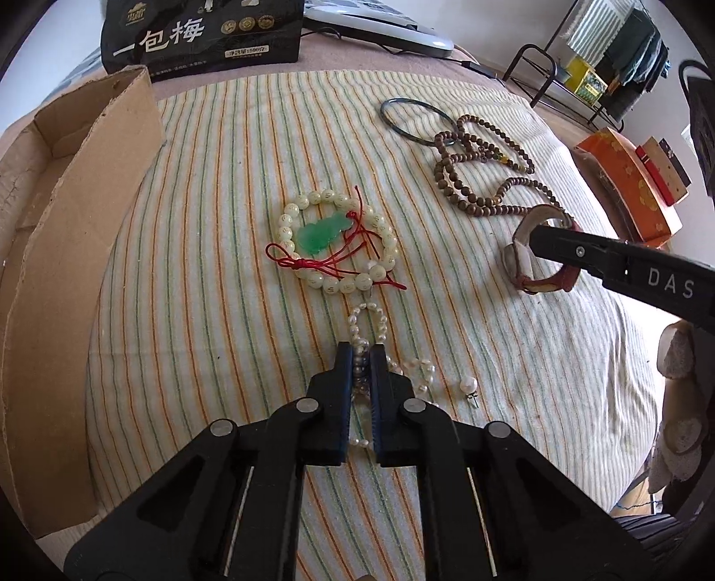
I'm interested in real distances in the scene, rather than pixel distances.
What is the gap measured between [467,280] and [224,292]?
12.9cm

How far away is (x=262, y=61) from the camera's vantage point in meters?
0.210

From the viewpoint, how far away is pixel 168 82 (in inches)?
7.10

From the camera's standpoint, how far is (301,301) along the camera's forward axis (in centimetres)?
12.4

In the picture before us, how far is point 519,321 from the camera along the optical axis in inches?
5.81

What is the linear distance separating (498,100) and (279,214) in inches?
13.49

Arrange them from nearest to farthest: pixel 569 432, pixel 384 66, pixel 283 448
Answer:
1. pixel 283 448
2. pixel 569 432
3. pixel 384 66

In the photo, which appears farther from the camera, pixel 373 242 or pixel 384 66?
pixel 384 66

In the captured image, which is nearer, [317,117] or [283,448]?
[283,448]

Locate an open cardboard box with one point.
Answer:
(79,250)

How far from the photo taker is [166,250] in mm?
117

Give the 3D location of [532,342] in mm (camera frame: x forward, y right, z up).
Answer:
(144, 108, -38)

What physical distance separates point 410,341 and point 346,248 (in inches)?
2.21

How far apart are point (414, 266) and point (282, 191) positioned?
84mm

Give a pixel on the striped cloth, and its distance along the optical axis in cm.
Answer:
(223, 313), 11.3 cm

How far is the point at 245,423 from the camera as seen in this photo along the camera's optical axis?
9.8 centimetres

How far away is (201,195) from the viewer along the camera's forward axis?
0.133 m

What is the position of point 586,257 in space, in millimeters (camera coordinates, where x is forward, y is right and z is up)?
(103, 116, 12)

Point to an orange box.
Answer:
(635, 187)

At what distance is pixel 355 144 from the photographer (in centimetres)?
17.2

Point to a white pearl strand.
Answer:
(367,317)
